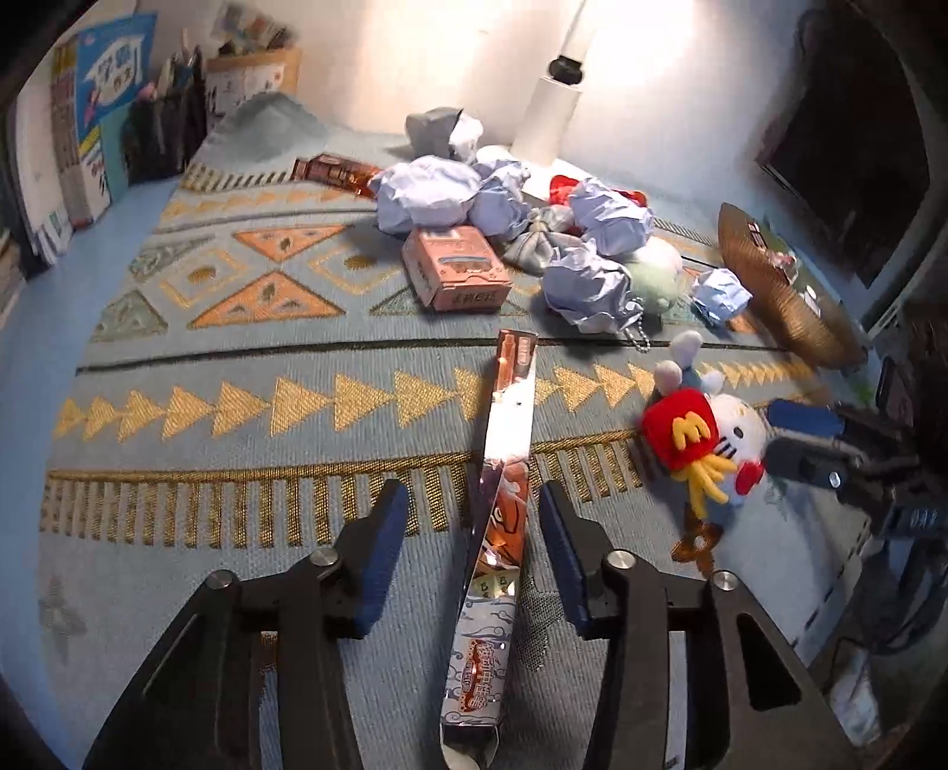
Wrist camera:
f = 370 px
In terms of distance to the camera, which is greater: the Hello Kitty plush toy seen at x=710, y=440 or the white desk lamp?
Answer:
The white desk lamp.
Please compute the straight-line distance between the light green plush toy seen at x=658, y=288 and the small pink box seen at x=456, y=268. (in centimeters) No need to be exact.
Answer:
Roughly 14cm.
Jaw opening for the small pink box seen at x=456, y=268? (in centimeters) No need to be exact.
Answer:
Roughly 5cm.
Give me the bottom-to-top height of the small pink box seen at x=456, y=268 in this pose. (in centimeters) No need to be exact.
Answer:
Roughly 2cm.
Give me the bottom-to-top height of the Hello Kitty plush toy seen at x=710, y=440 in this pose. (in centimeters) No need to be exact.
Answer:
Roughly 4cm.
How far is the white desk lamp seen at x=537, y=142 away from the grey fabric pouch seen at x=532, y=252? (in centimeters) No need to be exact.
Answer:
Roughly 19cm.
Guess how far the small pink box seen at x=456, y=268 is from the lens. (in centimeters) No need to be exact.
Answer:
Roughly 18cm.
